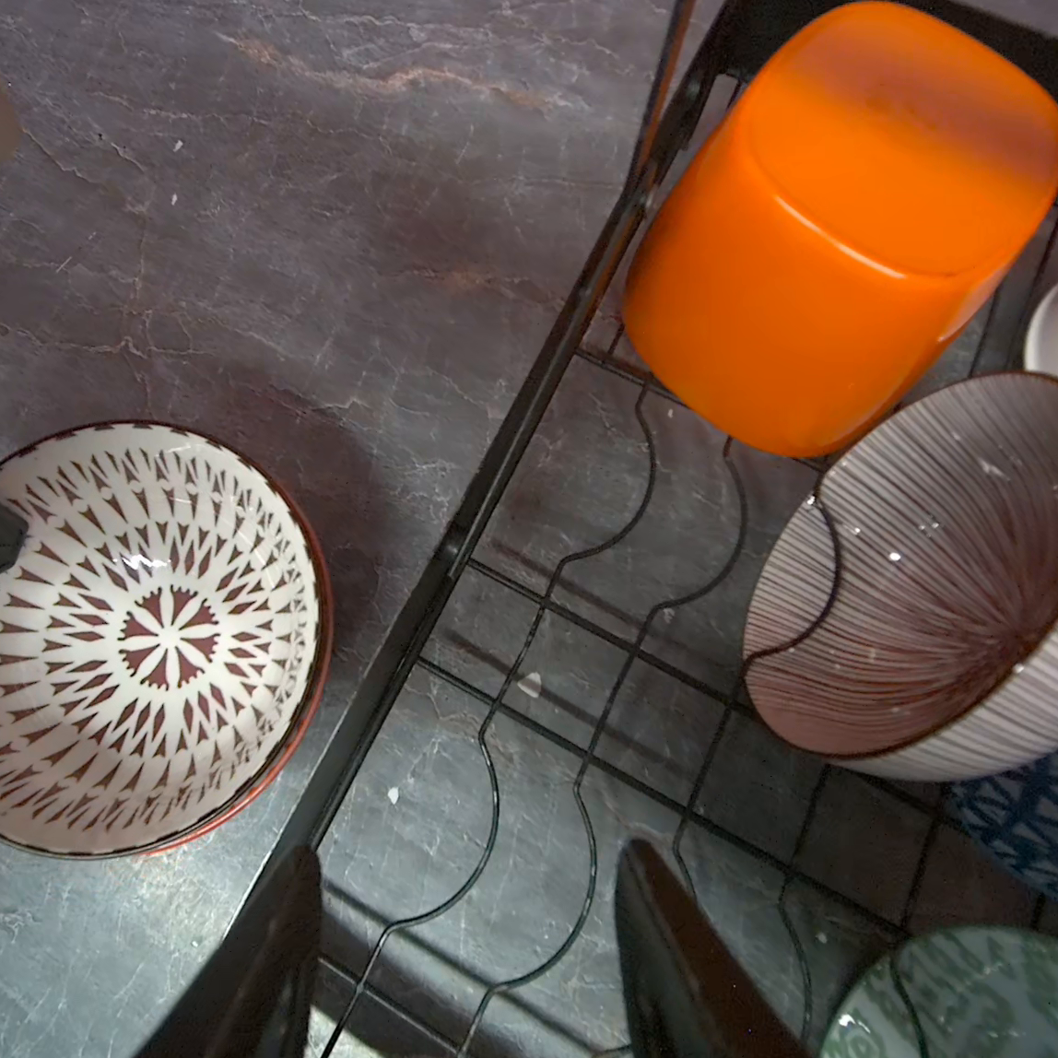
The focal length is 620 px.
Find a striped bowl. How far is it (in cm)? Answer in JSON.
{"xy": [946, 574], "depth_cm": 20.3}
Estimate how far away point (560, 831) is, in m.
0.222
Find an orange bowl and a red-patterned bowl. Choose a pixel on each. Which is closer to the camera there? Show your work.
Orange bowl: at (840, 219), depth ≈ 16.4 cm
Red-patterned bowl: at (122, 641), depth ≈ 21.2 cm
Comparison: 16.4 < 21.2
Closer: orange bowl
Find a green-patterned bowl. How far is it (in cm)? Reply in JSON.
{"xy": [1004, 1026], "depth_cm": 18.2}
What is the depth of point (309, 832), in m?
0.181
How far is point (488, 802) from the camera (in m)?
0.224
